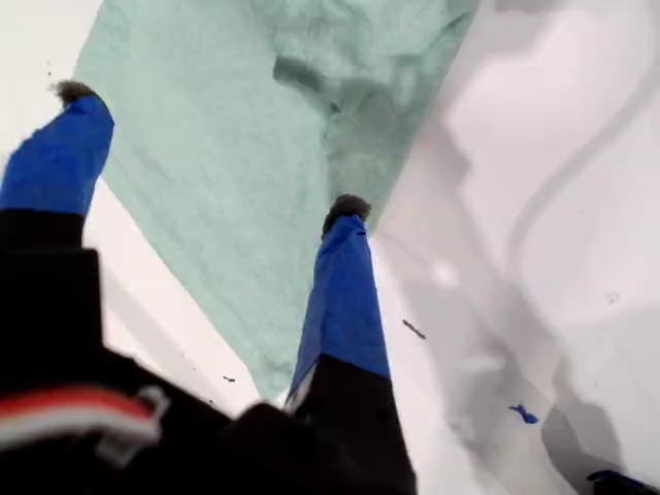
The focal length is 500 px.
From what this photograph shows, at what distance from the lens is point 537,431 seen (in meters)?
0.272

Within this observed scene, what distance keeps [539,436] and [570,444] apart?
1.5 centimetres

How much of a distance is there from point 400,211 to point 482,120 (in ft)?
0.203

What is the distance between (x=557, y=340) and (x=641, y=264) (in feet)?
0.175

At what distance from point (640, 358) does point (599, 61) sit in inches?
5.42

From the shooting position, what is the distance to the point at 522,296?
0.258 metres

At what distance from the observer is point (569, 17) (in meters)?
0.218

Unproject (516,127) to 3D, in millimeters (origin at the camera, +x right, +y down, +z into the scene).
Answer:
(89, -57, 239)

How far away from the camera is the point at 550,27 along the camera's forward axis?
22.3 cm

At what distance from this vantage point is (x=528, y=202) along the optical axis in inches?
9.65

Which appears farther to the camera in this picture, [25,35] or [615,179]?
[25,35]

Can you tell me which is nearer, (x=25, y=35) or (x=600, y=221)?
(x=600, y=221)

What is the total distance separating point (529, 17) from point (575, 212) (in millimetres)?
91

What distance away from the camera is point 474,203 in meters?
0.256

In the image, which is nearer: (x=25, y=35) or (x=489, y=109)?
(x=489, y=109)

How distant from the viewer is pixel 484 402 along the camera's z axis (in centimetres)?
28.1

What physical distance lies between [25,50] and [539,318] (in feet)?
1.262

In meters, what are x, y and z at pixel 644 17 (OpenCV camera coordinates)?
(0.128, -0.094, 0.205)

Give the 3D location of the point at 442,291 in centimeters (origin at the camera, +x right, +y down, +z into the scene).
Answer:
(6.3, 2.3, 27.5)

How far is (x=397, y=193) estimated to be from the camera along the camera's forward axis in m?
0.272

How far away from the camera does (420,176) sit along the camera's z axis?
0.264 m
